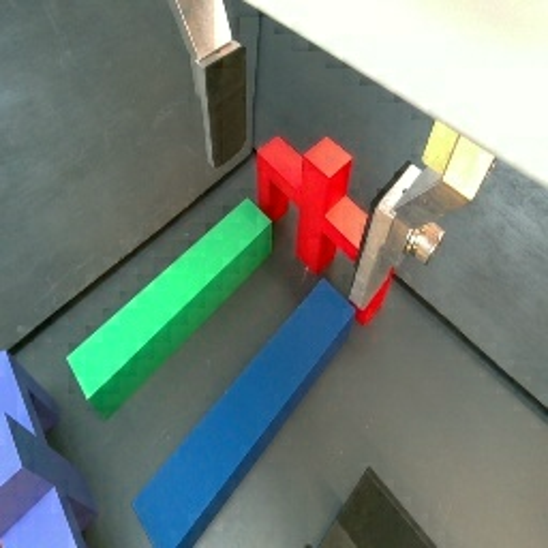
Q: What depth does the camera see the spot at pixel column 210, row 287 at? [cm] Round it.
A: Looks like 31 cm.
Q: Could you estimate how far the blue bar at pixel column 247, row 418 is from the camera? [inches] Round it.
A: It's about 10 in away.
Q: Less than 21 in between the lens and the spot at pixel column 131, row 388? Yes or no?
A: Yes
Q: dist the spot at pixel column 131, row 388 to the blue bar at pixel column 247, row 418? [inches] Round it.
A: roughly 4 in
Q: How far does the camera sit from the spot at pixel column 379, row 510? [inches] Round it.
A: I'd estimate 9 in.
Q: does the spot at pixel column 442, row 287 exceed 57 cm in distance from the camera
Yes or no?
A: No
